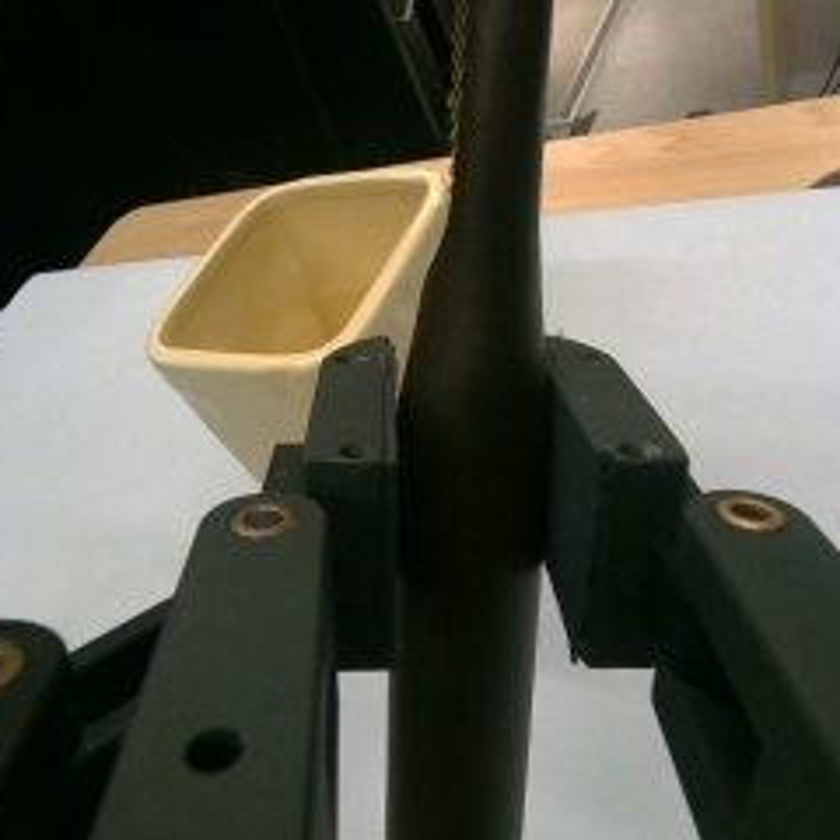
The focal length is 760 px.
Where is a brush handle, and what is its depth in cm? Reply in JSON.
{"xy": [474, 264], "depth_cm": 9.1}
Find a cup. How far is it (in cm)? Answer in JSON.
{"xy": [299, 330], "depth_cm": 28.2}
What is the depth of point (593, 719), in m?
0.219
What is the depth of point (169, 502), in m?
0.354
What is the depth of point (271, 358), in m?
0.198
